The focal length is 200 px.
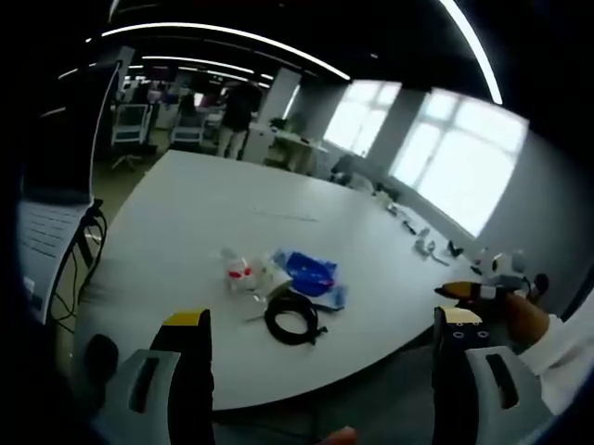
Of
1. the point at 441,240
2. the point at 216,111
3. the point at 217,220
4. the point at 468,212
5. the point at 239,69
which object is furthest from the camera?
the point at 239,69

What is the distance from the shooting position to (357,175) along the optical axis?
242.3 cm

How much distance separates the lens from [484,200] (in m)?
1.761

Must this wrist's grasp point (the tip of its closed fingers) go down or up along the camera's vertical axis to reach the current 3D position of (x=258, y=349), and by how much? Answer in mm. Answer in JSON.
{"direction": "down", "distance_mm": 165}

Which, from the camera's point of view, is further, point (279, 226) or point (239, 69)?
point (239, 69)

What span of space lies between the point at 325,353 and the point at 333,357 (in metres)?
0.019

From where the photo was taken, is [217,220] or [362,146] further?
[362,146]

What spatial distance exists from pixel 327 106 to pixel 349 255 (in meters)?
5.064

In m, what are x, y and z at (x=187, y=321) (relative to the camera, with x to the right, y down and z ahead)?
(-0.071, 0.051, 0.082)

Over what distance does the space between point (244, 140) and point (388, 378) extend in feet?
10.976

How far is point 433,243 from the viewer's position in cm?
117.5

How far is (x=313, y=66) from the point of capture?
3893 mm

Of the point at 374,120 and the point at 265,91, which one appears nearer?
the point at 374,120

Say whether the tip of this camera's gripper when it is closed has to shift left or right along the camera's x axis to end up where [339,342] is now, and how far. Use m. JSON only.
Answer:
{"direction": "right", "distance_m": 0.051}

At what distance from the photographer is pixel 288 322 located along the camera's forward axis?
1.211 feet

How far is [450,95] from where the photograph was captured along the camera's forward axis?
1964 mm

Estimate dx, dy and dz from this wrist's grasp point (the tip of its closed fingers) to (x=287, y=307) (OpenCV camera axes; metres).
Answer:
(-0.060, 0.118, 0.270)

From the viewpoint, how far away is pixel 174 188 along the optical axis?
22.64 inches

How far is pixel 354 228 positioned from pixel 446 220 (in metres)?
1.992

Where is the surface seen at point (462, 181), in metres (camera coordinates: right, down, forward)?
(1.922, -0.622, 2.019)

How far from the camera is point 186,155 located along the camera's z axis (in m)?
0.871

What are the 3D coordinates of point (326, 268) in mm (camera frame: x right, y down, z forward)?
(26, 106, 518)

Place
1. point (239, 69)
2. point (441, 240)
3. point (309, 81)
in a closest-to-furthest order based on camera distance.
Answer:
1. point (441, 240)
2. point (239, 69)
3. point (309, 81)

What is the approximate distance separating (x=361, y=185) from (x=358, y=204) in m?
1.119

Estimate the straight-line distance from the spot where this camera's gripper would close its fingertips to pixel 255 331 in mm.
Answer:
268

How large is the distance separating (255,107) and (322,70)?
3233 mm

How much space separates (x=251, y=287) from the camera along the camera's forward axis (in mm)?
354
